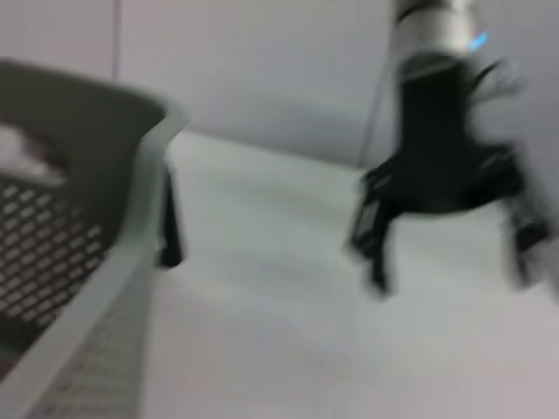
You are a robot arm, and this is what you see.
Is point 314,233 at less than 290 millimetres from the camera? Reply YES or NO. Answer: NO
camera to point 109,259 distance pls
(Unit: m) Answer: 0.184 metres
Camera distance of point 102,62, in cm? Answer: 77.8 centimetres
